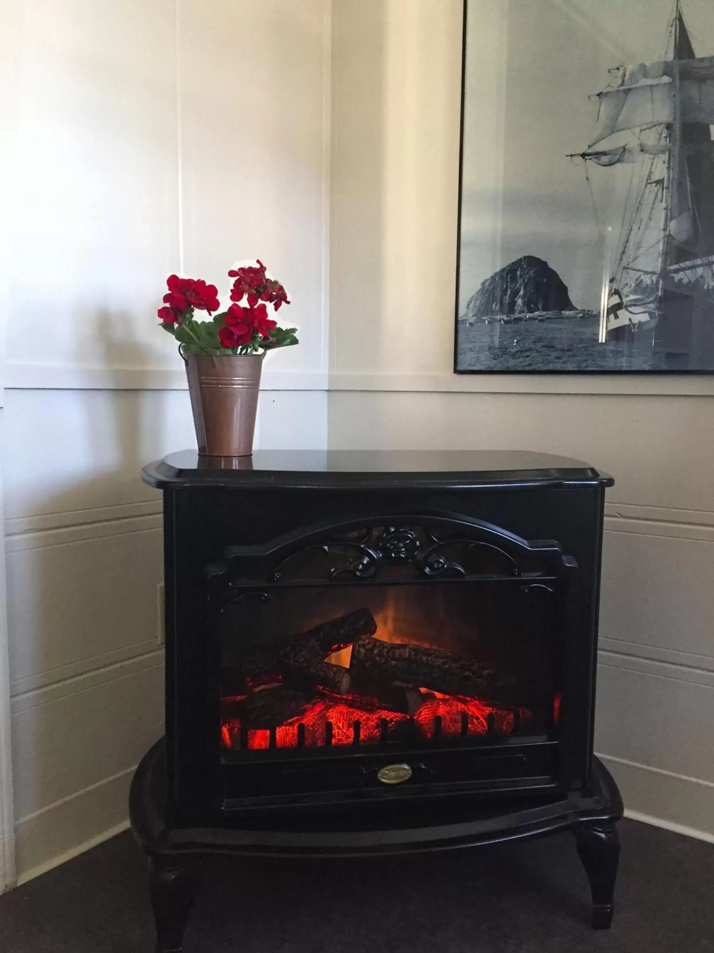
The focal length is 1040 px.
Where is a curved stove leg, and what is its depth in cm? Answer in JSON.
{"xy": [600, 867], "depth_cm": 140.1}
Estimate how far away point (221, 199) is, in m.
1.68
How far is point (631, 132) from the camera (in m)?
1.58
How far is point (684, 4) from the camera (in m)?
1.52
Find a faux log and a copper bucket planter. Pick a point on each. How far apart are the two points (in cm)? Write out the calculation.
Faux log: pixel (420, 669), depth ~ 143.1 cm
Copper bucket planter: pixel (224, 402), depth ~ 141.3 cm
Gap across the image ~ 45.3 cm
Depth gap = 143.1 - 141.3 = 1.8 cm
Total distance = sqrt(gap across the image**2 + depth gap**2) = sqrt(45.3**2 + 1.8**2) = 45.3 cm
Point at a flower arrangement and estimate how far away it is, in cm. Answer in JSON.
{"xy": [229, 321], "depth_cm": 138.7}
